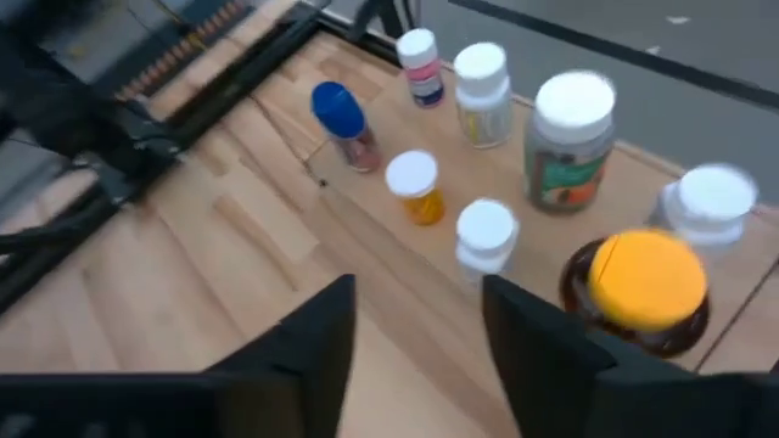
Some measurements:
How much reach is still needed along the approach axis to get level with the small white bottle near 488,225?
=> For the fingertips to be even with the small white bottle near 488,225, the arm must advance 16.3 cm.
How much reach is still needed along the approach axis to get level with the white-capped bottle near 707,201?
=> For the fingertips to be even with the white-capped bottle near 707,201, the arm must advance 13.6 cm.
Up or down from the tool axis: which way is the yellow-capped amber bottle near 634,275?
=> In gripper coordinates, pointing straight at the yellow-capped amber bottle near 634,275 requires the gripper to move down.
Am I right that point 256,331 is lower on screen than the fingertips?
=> Yes.
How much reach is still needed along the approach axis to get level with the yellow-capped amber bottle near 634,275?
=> For the fingertips to be even with the yellow-capped amber bottle near 634,275, the arm must advance 7.0 cm.
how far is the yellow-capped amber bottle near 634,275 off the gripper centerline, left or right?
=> Laterally, the yellow-capped amber bottle near 634,275 lies away from the gripper tips by 10.8 cm right.
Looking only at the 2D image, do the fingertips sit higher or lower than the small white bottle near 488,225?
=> The fingertips are lower in the 2D image.
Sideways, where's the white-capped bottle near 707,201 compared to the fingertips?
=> The TCP must translate sideways to align with the white-capped bottle near 707,201, by 18.9 cm right.
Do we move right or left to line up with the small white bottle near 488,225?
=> To bring the tool in line with the small white bottle near 488,225, nudge it right.
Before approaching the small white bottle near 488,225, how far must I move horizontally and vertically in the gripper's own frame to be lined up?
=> To center the small white bottle near 488,225 on the tool axis, the gripper moves 6.1 cm right and 4.4 cm down.
